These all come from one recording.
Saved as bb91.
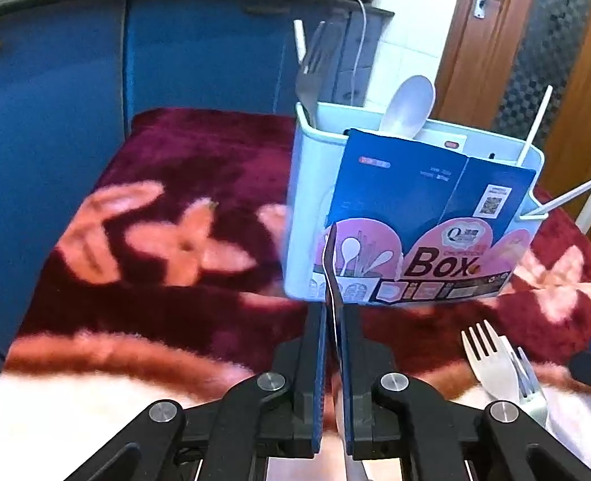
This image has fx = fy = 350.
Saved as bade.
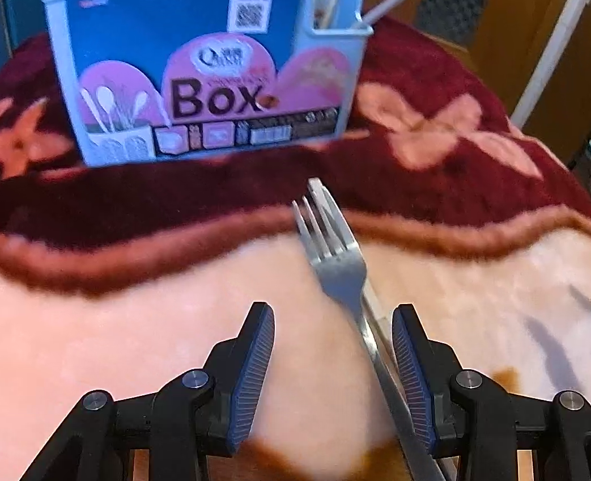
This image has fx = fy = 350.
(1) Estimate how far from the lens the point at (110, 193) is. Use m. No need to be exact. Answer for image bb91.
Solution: 0.28
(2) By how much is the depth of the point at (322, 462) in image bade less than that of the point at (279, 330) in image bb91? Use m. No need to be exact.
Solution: 0.09
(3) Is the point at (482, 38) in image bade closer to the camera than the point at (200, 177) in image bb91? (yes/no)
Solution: no
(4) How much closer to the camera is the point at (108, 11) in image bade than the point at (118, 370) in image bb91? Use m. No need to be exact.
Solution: 0.04
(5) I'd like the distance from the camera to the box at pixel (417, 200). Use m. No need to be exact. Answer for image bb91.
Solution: 0.18
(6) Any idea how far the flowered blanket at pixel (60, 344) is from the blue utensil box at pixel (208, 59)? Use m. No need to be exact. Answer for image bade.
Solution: 0.15
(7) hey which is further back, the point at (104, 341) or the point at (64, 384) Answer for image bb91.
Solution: point at (104, 341)
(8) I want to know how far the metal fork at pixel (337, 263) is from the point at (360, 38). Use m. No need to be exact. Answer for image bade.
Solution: 0.13
